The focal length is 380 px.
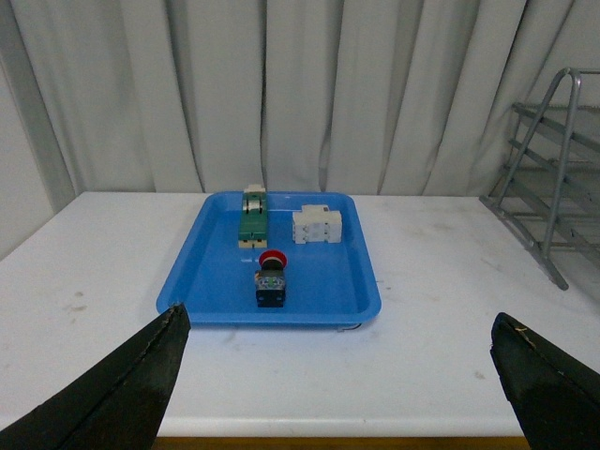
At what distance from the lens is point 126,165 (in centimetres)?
68.9

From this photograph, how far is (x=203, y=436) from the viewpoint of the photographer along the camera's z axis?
0.331m

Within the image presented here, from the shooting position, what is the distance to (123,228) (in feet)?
2.078

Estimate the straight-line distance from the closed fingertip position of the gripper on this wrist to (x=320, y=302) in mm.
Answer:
374

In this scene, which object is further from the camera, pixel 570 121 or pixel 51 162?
pixel 51 162

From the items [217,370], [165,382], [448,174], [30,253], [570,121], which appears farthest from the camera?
[448,174]

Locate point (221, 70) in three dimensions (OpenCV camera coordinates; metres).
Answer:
(-0.124, -0.253, 0.591)

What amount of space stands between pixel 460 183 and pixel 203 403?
577 mm

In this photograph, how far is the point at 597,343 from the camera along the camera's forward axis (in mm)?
419

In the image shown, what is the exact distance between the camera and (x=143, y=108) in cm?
62.0

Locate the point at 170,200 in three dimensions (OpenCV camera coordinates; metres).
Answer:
(-0.254, -0.059, 0.734)

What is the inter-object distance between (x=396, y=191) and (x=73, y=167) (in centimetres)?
60.8

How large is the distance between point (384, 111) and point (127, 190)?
50.3 centimetres

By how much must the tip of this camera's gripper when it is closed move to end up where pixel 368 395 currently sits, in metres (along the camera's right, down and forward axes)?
(0.058, 0.137, 0.257)

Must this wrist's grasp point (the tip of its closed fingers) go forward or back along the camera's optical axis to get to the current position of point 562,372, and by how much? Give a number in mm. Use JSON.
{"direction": "back", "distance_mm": 27}

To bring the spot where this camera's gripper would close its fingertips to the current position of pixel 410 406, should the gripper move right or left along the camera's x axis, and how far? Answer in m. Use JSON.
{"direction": "right", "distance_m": 0.094}

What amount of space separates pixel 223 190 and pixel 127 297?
0.974 feet

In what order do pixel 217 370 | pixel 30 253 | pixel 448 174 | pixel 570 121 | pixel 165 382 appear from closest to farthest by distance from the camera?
pixel 165 382 < pixel 217 370 < pixel 570 121 < pixel 30 253 < pixel 448 174

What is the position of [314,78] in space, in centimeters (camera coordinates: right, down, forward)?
(2.4, -24.2, 59.5)

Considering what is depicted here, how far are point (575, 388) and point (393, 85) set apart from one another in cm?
61.1

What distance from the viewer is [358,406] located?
0.347 m

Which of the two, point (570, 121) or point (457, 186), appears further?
point (457, 186)

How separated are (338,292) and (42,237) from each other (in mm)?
492

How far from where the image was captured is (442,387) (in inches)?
14.36

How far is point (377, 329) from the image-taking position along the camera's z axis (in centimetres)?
43.2

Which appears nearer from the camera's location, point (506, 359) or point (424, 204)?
point (506, 359)

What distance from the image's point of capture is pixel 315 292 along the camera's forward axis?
485mm
